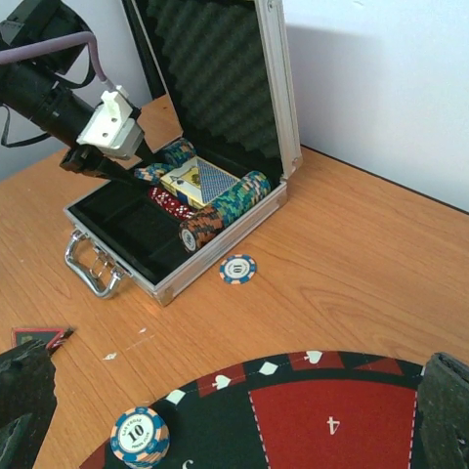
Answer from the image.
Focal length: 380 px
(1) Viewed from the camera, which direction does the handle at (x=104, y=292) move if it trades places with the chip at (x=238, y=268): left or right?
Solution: right
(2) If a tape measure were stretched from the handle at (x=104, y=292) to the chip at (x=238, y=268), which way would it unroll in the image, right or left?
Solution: right
